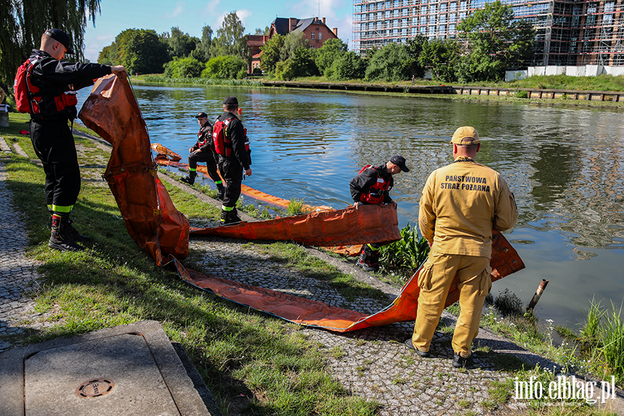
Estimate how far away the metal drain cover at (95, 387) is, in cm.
256.6
